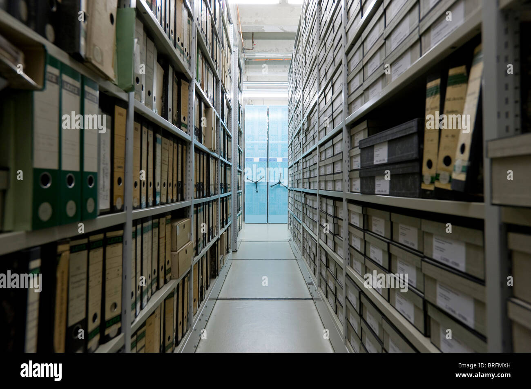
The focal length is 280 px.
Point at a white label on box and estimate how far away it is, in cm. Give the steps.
Location: (456, 303)
Opposite edges: (437, 286), (473, 319)
Size in pixels = √((473 - 437)² + (319 - 286)²) = 49 px
True size ≈ 14.5 cm
Distance = focal length × true size / size in pixels = 280 × 14.5 / 49 = 82.9 cm
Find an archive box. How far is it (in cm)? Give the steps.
Location: (456, 295)
Opposite edges: (422, 265), (486, 323)
Size in pixels = √((486 - 422)² + (323 - 265)²) = 86 px
True size ≈ 25.6 cm
Distance = focal length × true size / size in pixels = 280 × 25.6 / 86 = 83.3 cm
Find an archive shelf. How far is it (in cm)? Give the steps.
Location: (159, 209)
Opposite edges: (132, 215), (190, 202)
Size in pixels = √((190 - 132)² + (215 - 202)²) = 59 px
True size ≈ 25.5 cm
Distance = focal length × true size / size in pixels = 280 × 25.5 / 59 = 121.0 cm
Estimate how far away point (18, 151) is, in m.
0.635
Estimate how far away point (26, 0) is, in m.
0.646
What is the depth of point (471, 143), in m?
0.724
